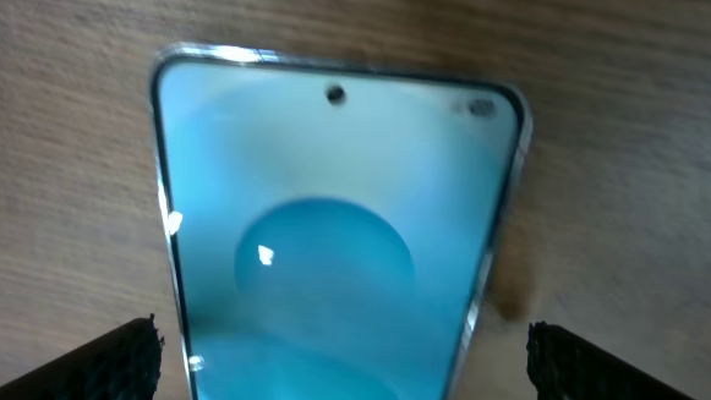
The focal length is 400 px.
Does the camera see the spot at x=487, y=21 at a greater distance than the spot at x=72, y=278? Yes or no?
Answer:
No
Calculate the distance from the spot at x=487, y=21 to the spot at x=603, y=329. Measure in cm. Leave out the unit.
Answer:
8.4
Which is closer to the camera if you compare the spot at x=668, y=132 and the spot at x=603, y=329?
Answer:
spot at x=668, y=132
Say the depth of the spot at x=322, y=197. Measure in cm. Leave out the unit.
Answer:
8.9
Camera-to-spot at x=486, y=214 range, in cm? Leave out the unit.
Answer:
9.0
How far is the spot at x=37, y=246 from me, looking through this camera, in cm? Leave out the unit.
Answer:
10.0
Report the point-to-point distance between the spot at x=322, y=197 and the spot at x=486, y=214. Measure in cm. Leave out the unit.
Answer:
3.7
